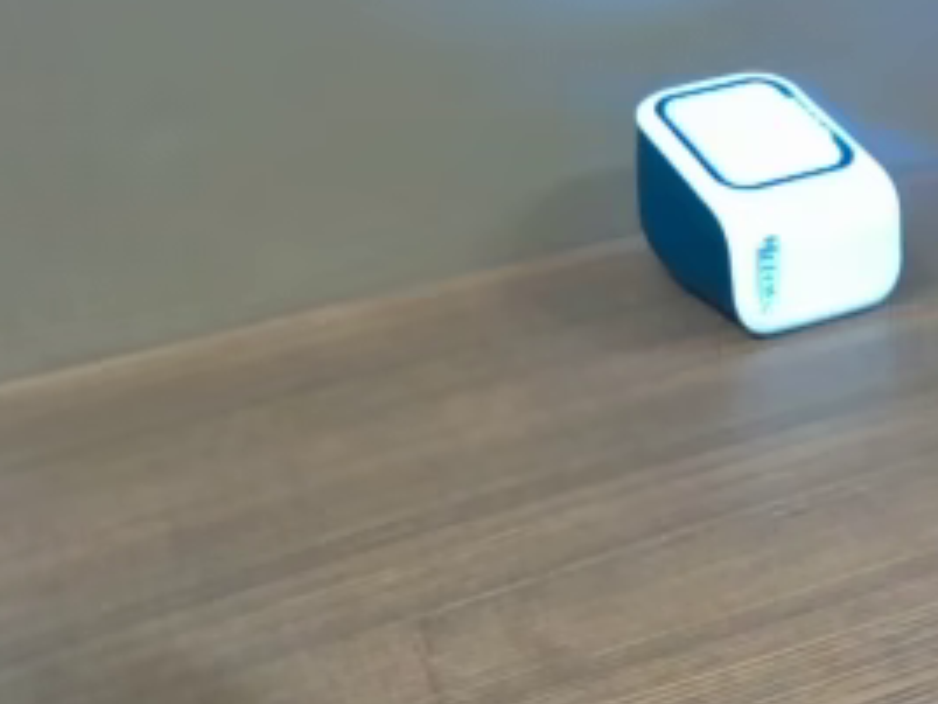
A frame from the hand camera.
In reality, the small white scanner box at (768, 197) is 11 centimetres wide.
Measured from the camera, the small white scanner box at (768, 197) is 50 centimetres away.
